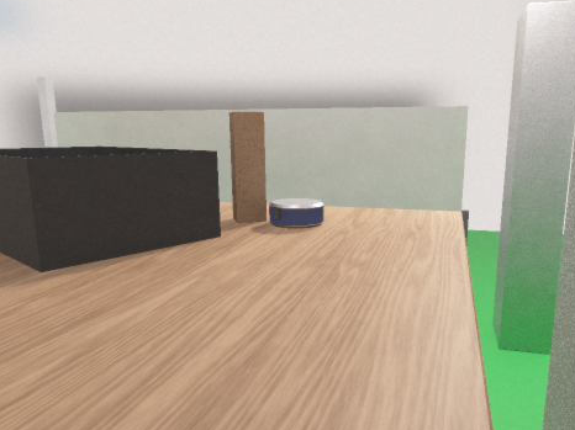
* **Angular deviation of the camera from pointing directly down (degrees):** 80°
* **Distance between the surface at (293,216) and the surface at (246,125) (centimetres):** 16.0 cm
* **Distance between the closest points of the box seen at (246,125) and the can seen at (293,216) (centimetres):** 1.1 cm
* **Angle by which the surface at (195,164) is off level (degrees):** 90°
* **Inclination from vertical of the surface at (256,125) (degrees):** 0°
